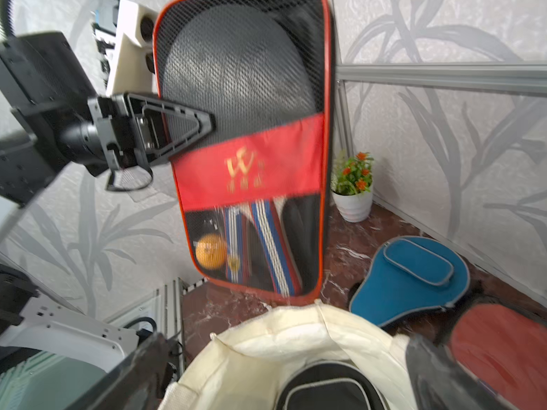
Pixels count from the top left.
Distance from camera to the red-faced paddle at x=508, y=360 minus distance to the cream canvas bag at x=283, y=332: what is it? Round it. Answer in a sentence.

How much farther the red-faced paddle at x=508, y=360 is than the cream canvas bag at x=283, y=332 from the camera: 7 centimetres.

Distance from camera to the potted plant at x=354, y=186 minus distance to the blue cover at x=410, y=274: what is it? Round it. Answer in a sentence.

How much farther the potted plant at x=354, y=186 is than the blue cover at x=410, y=274 from the camera: 15 centimetres.

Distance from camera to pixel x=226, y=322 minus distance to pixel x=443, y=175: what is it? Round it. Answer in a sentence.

How much farther pixel x=226, y=322 is than pixel x=443, y=175 from the camera: 9 centimetres.

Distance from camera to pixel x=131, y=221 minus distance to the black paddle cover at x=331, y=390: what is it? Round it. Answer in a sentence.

How much farther pixel x=131, y=221 is than the black paddle cover at x=331, y=390 from the camera: 30 centimetres.

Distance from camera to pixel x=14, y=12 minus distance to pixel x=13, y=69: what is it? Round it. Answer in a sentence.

How much farther pixel x=14, y=12 is than pixel x=13, y=69 from the camera: 24 centimetres.

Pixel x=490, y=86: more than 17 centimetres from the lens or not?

Yes

